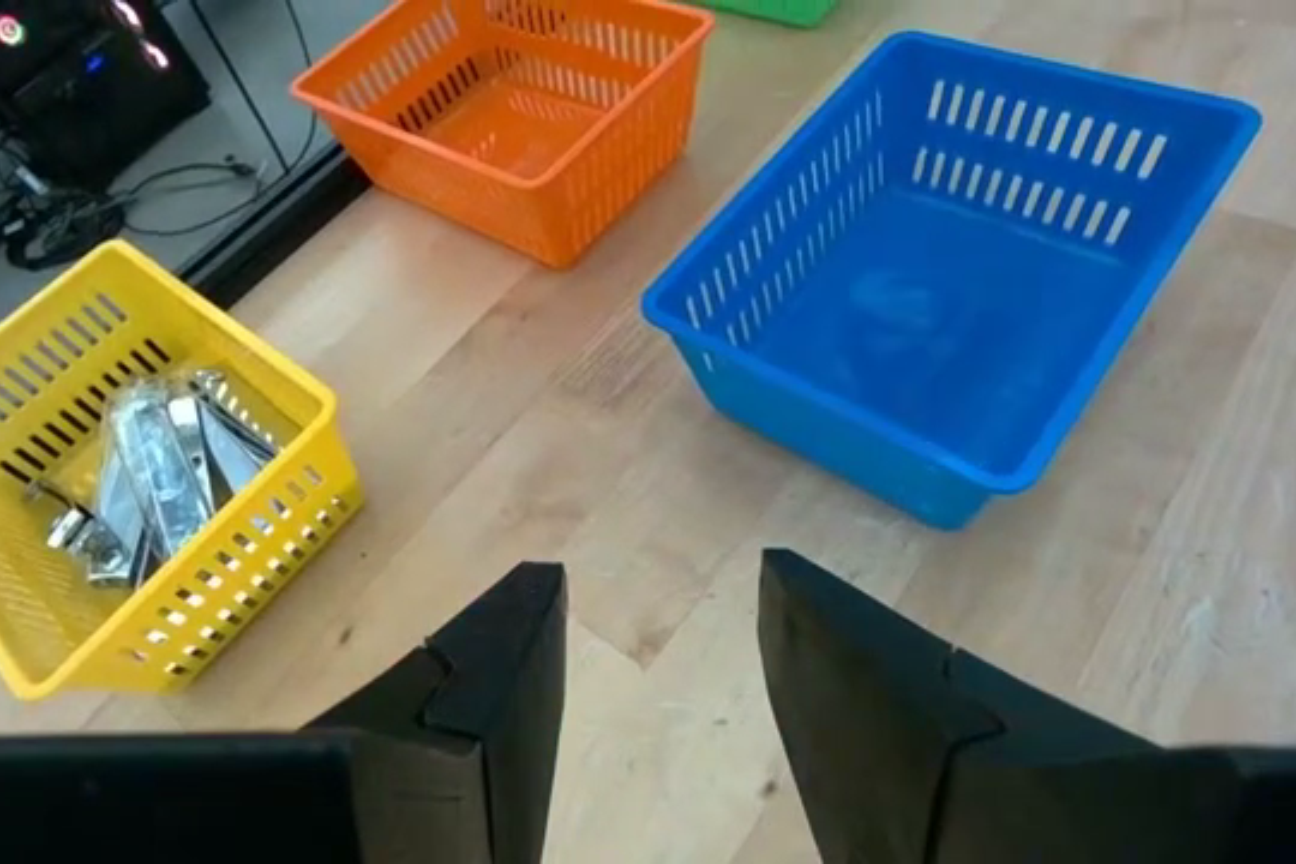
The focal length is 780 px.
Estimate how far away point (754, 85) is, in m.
0.360
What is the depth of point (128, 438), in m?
0.284
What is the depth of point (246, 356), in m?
0.256
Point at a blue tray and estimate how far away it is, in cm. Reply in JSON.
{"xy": [898, 303], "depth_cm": 27.4}
